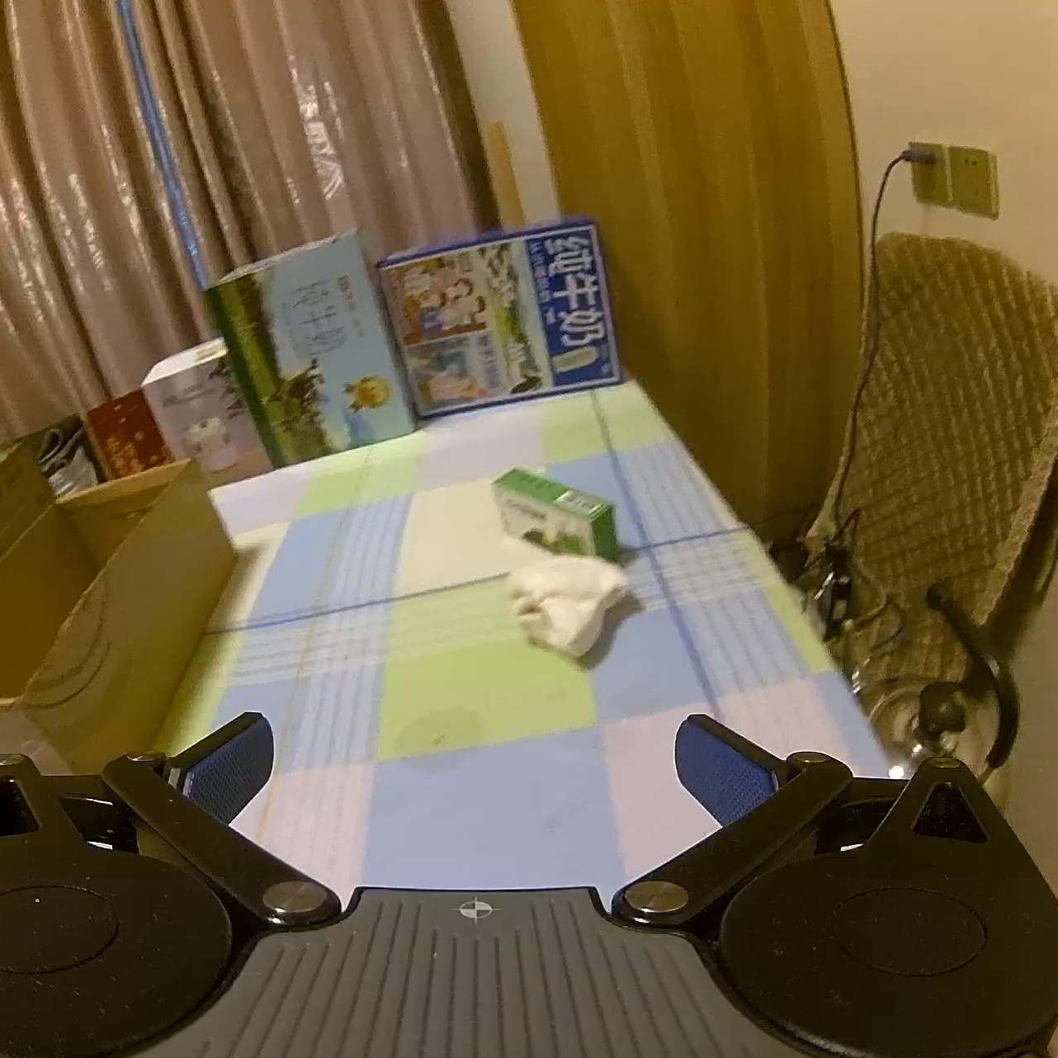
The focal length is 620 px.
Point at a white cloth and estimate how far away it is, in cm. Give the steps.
Position in the image: (565, 593)
Edges: (521, 567), (602, 620)
Apparent span = √((602 - 521)² + (620 - 567)²) = 97 px
True span ≈ 7.2 cm
Distance from the camera = focal length × true span / apparent span = 620 × 7.2 / 97 = 46.0 cm
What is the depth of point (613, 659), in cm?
42.7
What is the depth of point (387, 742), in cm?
41.1
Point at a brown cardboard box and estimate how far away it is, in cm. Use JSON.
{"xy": [65, 657], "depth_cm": 36.2}
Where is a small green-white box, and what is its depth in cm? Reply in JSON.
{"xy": [565, 519], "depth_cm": 49.2}
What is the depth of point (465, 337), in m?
0.764
